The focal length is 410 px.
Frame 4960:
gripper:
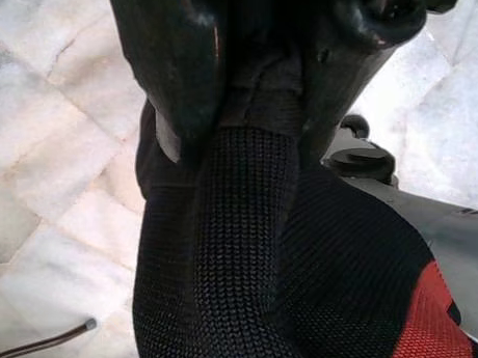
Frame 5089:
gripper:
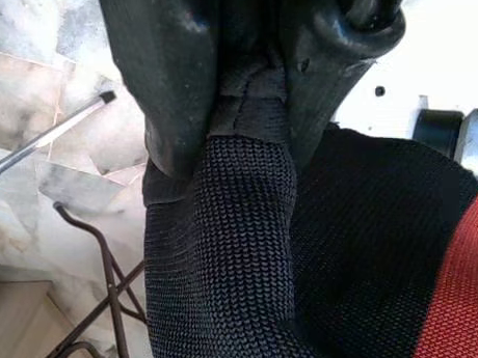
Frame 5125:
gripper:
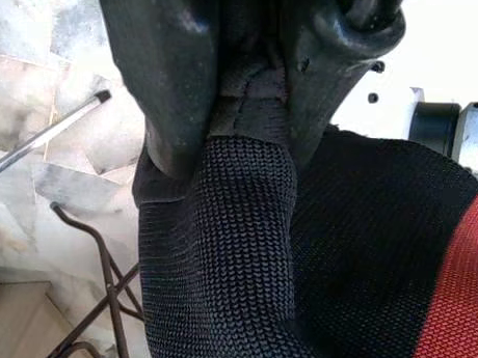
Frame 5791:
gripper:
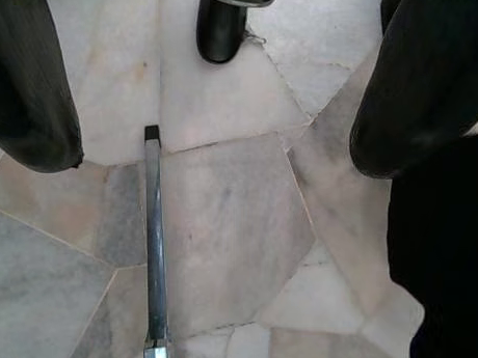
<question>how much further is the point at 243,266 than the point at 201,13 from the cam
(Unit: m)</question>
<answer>0.105 metres</answer>
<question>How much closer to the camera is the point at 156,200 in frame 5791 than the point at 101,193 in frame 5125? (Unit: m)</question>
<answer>0.668 metres</answer>
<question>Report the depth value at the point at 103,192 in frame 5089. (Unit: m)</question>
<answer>1.183 metres</answer>
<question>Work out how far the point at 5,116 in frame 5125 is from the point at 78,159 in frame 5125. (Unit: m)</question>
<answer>0.215 metres</answer>
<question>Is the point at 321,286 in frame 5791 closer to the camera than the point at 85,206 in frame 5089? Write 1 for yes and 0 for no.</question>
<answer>1</answer>
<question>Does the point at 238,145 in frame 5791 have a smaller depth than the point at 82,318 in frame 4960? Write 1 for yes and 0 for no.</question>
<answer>1</answer>
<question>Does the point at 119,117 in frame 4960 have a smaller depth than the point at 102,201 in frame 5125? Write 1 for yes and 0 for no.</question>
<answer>1</answer>
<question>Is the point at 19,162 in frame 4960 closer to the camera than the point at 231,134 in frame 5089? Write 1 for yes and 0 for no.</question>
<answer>0</answer>
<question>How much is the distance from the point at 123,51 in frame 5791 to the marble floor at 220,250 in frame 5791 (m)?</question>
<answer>0.345 metres</answer>
